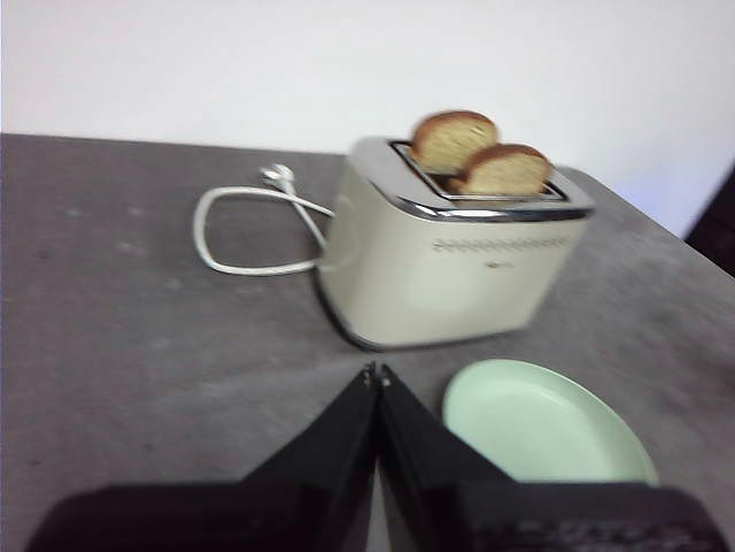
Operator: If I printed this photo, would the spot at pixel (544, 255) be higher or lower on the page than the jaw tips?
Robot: In the photo, the spot at pixel (544, 255) appears higher than the jaw tips.
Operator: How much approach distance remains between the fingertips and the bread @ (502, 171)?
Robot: 35.6cm from the fingertips.
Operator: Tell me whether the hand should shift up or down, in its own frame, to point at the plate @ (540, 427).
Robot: Go down.
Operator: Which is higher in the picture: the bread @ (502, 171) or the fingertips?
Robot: In the picture, the bread @ (502, 171) appears higher than the fingertips.
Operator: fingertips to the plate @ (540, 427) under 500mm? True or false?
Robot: true
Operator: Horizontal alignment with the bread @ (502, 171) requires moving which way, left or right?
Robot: Confirmed: right.
